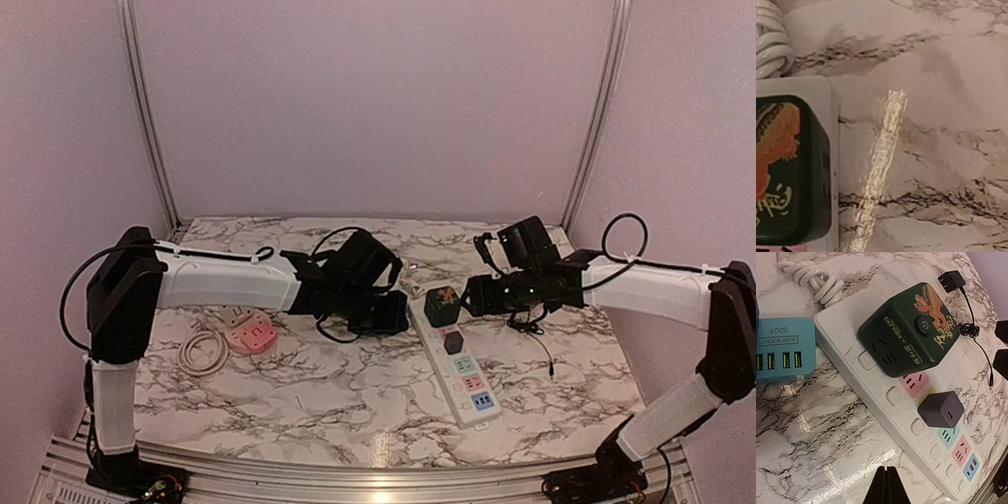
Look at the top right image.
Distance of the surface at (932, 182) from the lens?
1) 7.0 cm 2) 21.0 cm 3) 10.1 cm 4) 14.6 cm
2
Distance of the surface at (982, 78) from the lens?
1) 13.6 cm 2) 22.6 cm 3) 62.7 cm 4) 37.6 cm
2
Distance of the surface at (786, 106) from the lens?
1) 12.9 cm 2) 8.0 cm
1
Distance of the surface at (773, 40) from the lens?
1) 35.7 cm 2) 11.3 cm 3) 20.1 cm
3
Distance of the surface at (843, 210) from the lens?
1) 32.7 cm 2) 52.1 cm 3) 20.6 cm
3
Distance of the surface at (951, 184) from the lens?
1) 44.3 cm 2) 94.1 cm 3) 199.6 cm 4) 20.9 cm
4
